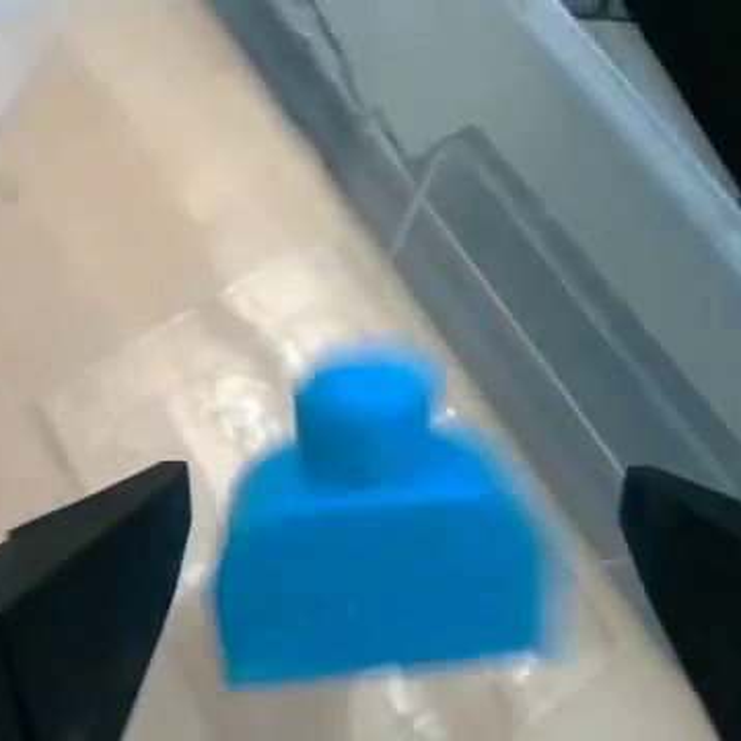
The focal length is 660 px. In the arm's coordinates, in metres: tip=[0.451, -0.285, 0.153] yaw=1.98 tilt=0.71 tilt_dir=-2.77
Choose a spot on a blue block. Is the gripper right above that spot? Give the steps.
Blue block: at (379, 534)
Going straight down, the gripper lands at: (416, 486)
Offset right in the image ≈ -0.007 m
Offset up in the image ≈ -0.008 m
Image right, in the arm's axes = (cos(yaw), sin(yaw)) = (cos(1.98), sin(1.98)) = (-0.398, 0.917)
Image up, in the arm's axes = (-sin(yaw), cos(yaw)) = (-0.917, -0.398)
Move = offset right · image right + offset up · image up = -0.007 · (-0.398, 0.917) + (-0.008) · (-0.917, -0.398) = (0.010, -0.003) m
Goal = tip + move = (0.451, -0.285) + (0.010, -0.003) = (0.461, -0.288) m
Distance to move = √(0.010² + (-0.003)²) = 0.010 m
Lined up (within 0.02 m)? 0.010 < 0.02, so yes
